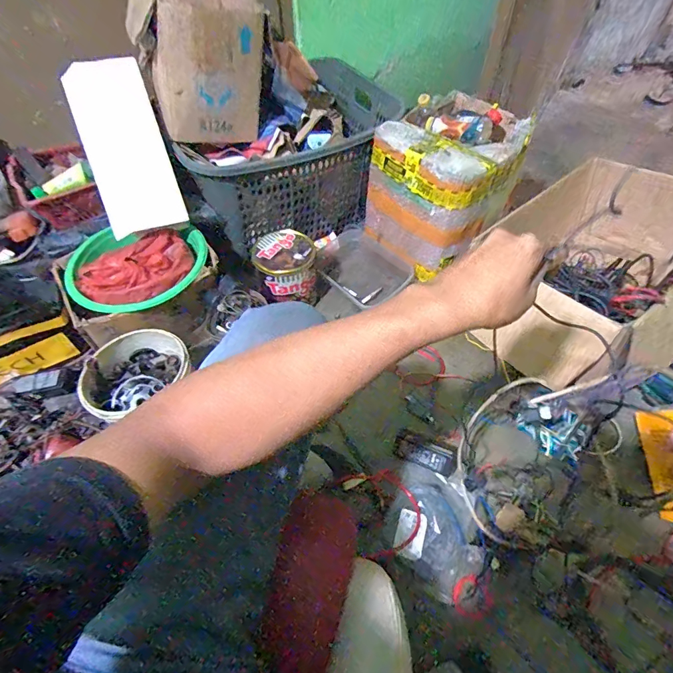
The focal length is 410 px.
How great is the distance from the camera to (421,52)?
1.269m

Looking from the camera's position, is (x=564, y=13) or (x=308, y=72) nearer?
(x=308, y=72)

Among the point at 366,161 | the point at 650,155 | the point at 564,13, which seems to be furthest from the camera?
the point at 650,155

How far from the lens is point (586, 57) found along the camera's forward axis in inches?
68.01

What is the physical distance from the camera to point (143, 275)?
80.0cm

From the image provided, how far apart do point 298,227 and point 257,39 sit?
386mm

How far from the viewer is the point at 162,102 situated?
80.4cm

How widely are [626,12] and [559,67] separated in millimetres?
537

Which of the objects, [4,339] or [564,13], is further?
[564,13]

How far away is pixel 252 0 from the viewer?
0.810 metres

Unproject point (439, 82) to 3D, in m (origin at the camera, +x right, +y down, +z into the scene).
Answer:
(0.336, -0.826, 1.339)

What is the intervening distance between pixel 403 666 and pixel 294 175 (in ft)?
2.872

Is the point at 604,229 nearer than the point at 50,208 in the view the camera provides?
No

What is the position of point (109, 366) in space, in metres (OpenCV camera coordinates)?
(-0.399, 0.052, 0.724)

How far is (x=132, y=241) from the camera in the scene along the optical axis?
0.835 metres

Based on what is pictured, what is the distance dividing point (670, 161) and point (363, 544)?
169.0cm

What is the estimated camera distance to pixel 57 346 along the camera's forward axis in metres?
0.877

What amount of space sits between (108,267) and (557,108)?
1636mm

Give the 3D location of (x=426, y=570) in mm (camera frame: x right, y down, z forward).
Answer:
(147, 382, 673)

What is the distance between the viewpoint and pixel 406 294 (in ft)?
1.130

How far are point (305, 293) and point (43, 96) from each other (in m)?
0.730

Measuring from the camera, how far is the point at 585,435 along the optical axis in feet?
2.456

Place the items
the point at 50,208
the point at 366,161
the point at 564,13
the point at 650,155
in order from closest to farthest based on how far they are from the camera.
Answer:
the point at 50,208
the point at 366,161
the point at 564,13
the point at 650,155
